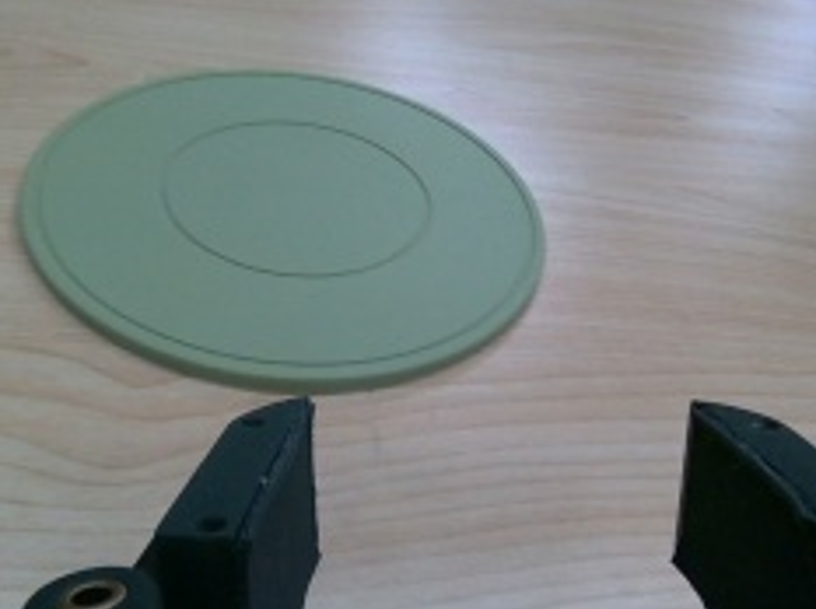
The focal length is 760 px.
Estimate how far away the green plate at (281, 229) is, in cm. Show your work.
Real span ≈ 15.4 cm
Edges: (22, 232), (541, 232)
Span in the image = 541 − 22 = 519 px
Distance from the camera = focal length × real span / span in the image = 760 × 15.4 / 519 = 22.6 cm
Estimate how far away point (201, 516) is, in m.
0.08
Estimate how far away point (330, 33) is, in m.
0.32
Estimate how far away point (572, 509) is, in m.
0.18
